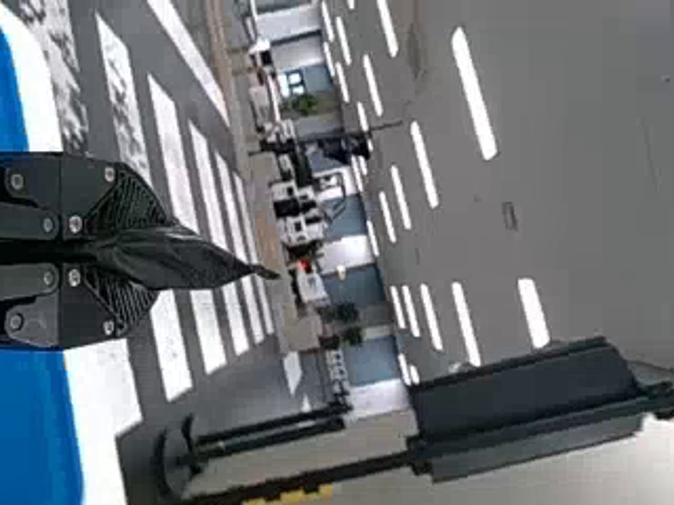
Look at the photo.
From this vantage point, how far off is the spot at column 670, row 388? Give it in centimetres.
Around 144.5 centimetres

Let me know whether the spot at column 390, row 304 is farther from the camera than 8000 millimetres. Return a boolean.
True

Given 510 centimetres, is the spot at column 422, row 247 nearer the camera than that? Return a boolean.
False

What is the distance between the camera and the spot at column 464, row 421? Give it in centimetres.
Around 149.8 centimetres

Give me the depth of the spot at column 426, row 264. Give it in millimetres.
Around 7811 millimetres

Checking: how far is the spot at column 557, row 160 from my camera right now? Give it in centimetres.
Around 317.7 centimetres

